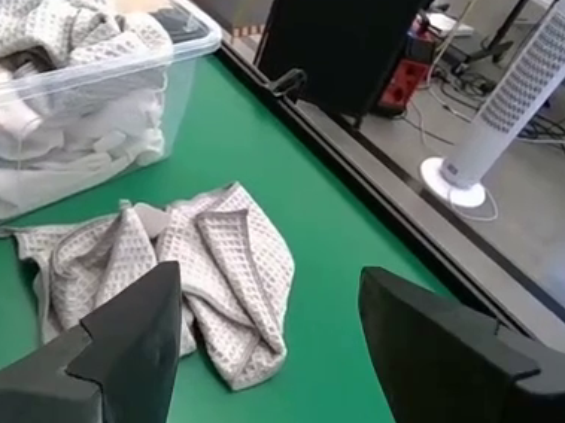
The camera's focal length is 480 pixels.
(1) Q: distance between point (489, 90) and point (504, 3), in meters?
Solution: 0.586 meters.
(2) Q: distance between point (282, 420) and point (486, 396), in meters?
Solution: 0.316 meters.
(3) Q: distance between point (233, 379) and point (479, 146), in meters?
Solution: 1.874 meters.
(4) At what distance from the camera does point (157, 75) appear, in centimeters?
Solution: 39.0 centimeters.
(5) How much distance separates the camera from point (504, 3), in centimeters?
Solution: 307.3 centimeters.
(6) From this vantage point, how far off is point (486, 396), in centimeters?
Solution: 7.0 centimeters.
